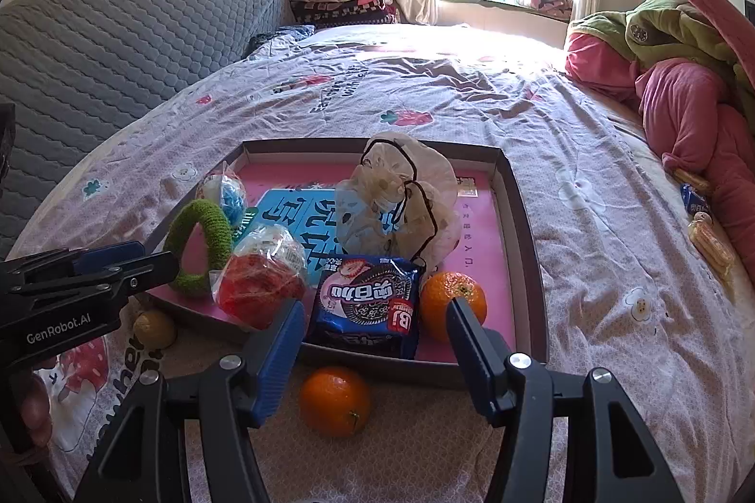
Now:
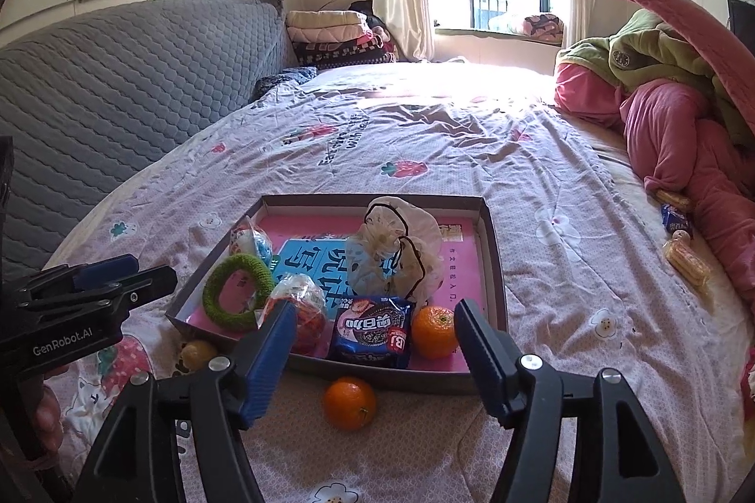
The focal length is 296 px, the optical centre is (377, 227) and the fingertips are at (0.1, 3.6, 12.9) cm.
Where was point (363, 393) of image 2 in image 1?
[352, 391]
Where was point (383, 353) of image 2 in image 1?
[382, 335]
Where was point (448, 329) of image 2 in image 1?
[471, 303]
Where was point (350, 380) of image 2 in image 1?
[336, 371]
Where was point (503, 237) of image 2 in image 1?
[523, 195]
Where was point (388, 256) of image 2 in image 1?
[388, 208]
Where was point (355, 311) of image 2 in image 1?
[345, 275]
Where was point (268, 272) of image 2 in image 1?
[236, 223]
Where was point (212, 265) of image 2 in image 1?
[174, 218]
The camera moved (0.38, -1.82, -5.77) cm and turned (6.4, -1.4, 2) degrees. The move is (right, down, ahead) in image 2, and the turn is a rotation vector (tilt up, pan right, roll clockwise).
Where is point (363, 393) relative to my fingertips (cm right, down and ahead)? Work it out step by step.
In image 1: (352, 391)
Lens distortion: too large to triangulate
Depth ≈ 17.5 cm
Right of the camera ≈ -1.0 cm
Down from the camera ≈ 11.1 cm
From the fingertips = (right, down, depth) − fingertips = (-1.0, 11.1, 17.5) − (0.1, 3.6, 12.9) = (-1.1, 7.5, 4.6) cm
Between the fingers? no
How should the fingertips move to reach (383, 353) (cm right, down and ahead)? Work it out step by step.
In image 1: (382, 335)
Lens distortion: too large to triangulate
Depth ≈ 19.3 cm
Right of the camera ≈ 0.5 cm
Down from the camera ≈ 8.8 cm
From the fingertips = (right, down, depth) − fingertips = (0.5, 8.8, 19.3) − (0.1, 3.6, 12.9) = (0.4, 5.2, 6.4) cm
Between the fingers? no
